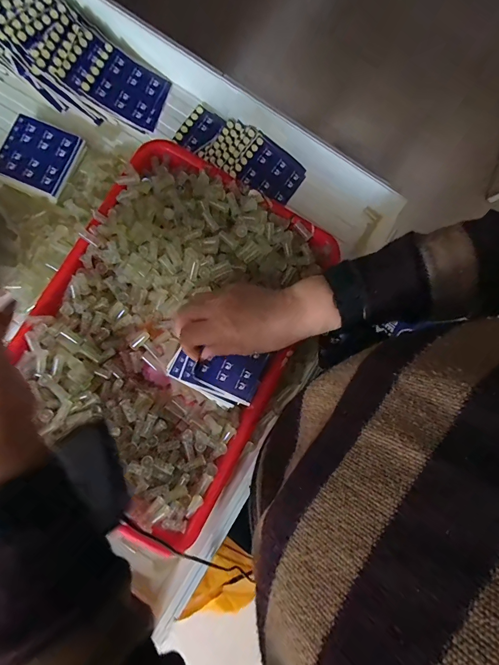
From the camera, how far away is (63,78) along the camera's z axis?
420 mm

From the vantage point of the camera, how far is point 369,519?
175 millimetres

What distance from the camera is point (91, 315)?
384 mm

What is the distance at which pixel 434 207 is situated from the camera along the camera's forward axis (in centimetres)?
181.9

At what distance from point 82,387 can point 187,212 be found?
0.719ft

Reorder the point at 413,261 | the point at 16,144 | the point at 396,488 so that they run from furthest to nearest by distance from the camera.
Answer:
1. the point at 16,144
2. the point at 413,261
3. the point at 396,488

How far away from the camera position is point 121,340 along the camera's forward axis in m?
0.40

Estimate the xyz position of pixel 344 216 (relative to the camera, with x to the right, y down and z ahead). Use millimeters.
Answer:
(127, -157, 474)

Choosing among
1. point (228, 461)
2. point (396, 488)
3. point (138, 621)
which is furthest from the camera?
point (228, 461)

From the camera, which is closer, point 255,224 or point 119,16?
point 255,224

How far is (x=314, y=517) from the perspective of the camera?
0.19 metres

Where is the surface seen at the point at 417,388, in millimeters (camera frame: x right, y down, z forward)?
(98, 33, 205)

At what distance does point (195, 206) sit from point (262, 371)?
0.20 m

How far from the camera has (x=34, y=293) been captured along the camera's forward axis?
405 mm

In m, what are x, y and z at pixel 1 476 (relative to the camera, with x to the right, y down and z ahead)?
(-0.142, 0.082, 0.202)

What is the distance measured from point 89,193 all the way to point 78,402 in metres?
0.24

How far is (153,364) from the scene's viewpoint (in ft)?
1.33

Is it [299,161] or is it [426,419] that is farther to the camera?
[299,161]

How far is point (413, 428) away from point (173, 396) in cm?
27.7

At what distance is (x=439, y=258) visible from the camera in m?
0.30

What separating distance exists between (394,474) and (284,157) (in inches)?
16.53

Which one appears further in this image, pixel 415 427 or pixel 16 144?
pixel 16 144

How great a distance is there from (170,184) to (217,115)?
6.41 inches
